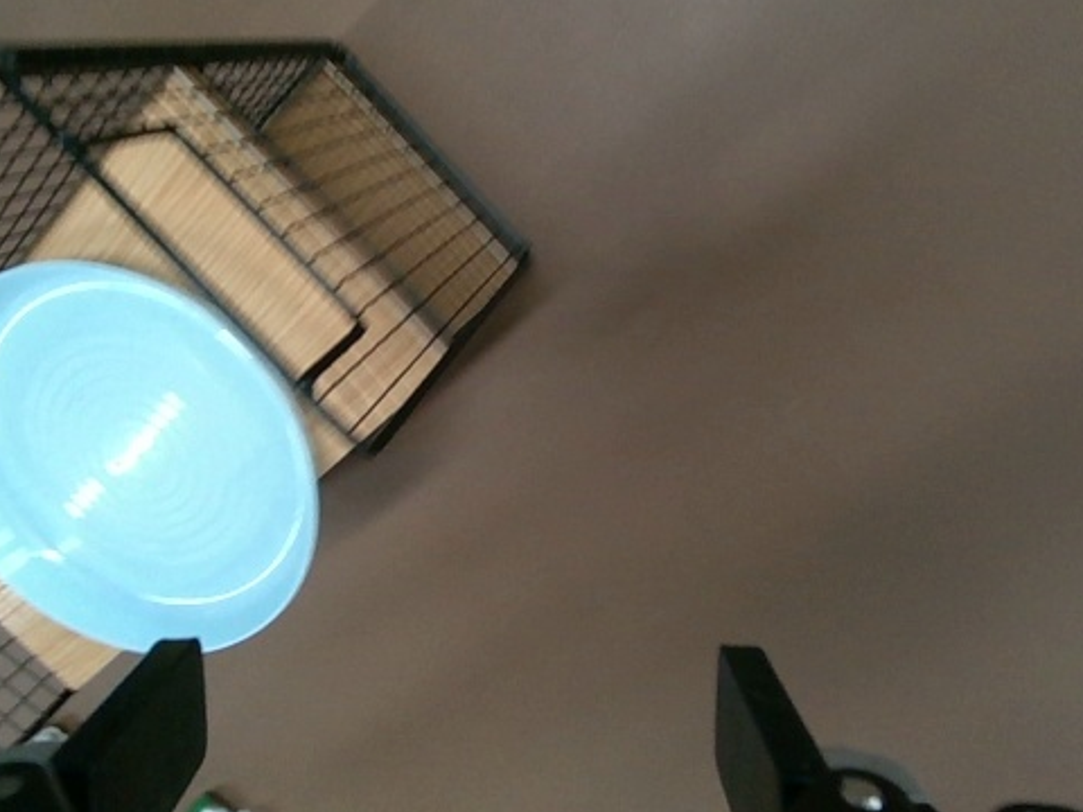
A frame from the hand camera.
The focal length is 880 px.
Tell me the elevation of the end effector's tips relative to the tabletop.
34.0 cm.
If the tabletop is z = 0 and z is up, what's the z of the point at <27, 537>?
19.2 cm.
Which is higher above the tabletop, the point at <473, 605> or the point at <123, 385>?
The point at <123, 385>.
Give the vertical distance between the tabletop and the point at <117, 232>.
16.5 cm.
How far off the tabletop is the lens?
46.8 cm.
